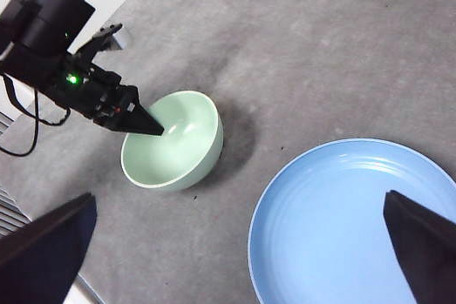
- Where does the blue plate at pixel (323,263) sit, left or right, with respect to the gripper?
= right
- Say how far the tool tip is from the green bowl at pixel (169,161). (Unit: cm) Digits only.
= 40.1
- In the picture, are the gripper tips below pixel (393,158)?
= yes
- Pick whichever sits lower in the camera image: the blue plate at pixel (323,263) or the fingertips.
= the blue plate at pixel (323,263)
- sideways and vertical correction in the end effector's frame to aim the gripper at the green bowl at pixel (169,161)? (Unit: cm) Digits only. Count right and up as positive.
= [-9.2, -17.6]
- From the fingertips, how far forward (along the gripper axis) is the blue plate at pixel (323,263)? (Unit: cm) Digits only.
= 18.6
